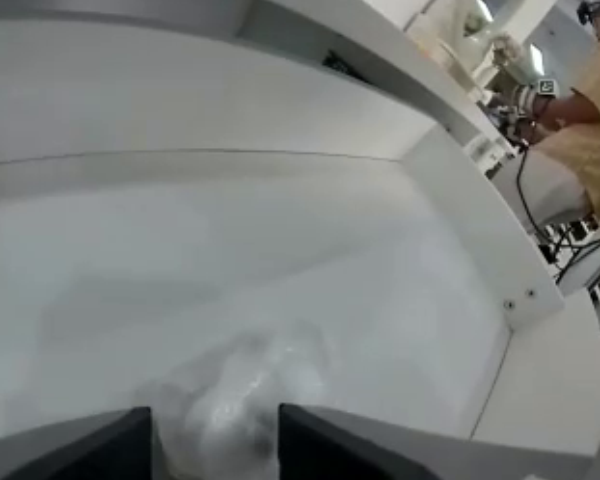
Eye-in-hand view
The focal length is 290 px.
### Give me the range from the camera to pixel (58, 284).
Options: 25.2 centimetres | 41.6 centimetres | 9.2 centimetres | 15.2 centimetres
9.2 centimetres

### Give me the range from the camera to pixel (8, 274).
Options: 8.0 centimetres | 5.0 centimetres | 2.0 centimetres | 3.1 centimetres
8.0 centimetres

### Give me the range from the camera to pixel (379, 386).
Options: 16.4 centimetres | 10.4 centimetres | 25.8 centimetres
16.4 centimetres

